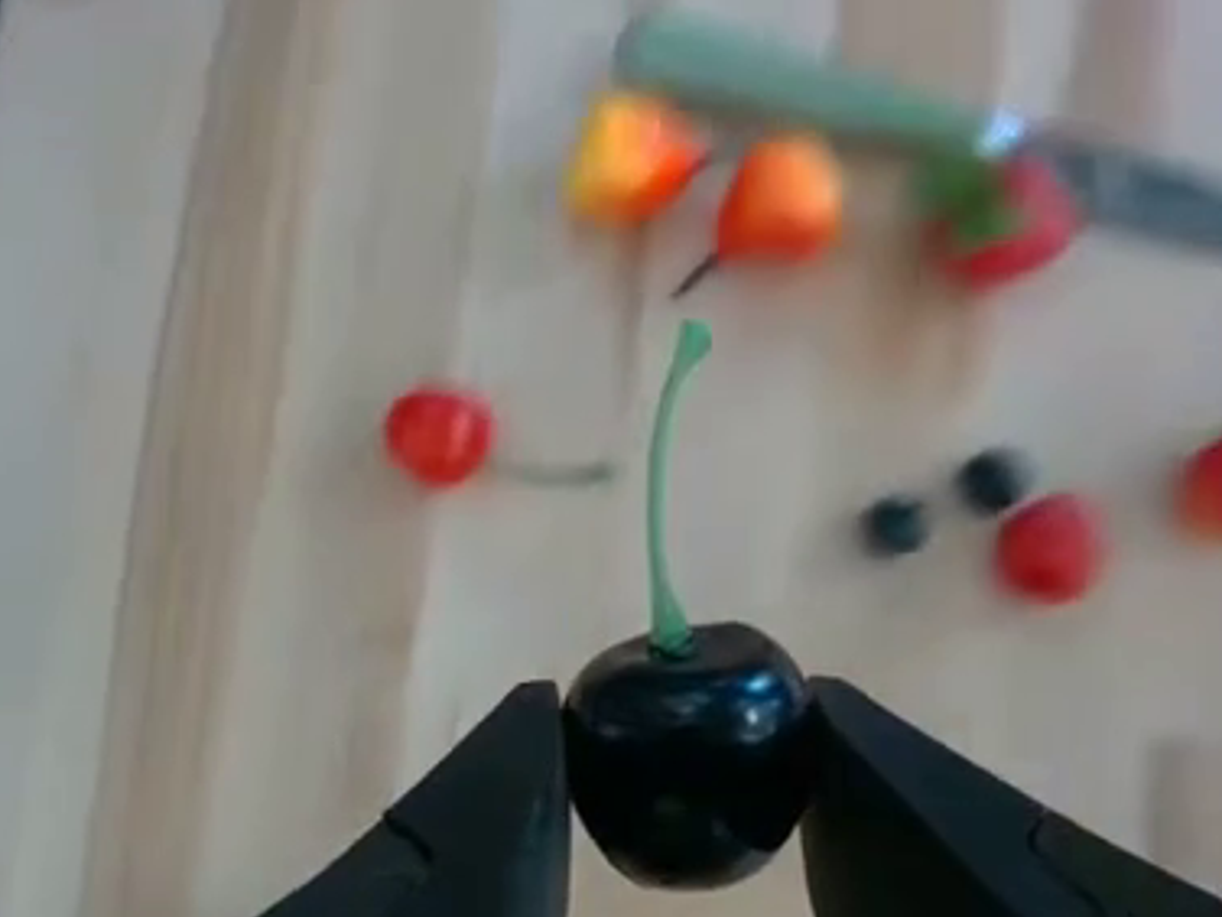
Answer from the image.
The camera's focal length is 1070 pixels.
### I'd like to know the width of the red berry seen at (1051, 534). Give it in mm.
24

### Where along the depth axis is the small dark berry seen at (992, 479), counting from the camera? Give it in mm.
255

